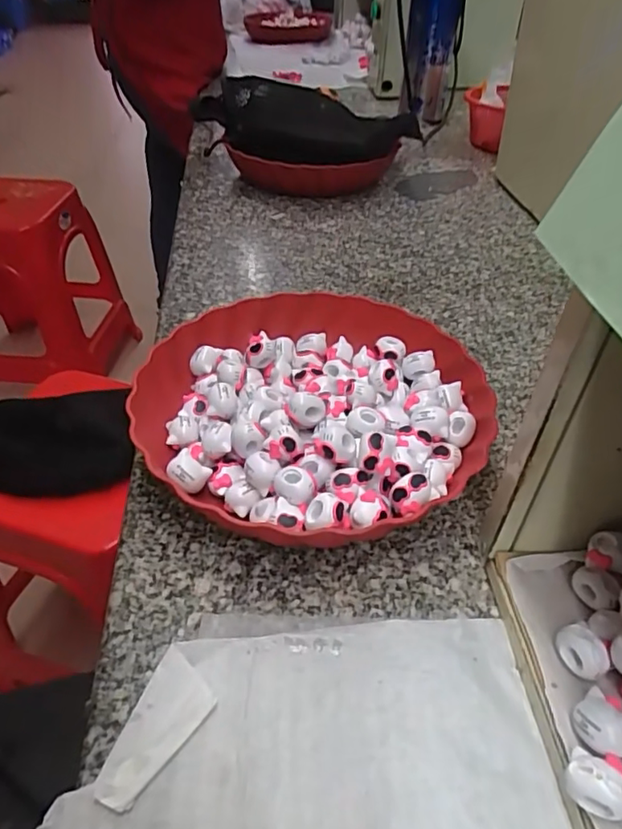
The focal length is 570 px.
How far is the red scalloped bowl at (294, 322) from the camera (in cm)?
41.0
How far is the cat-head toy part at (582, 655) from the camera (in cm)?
27.7
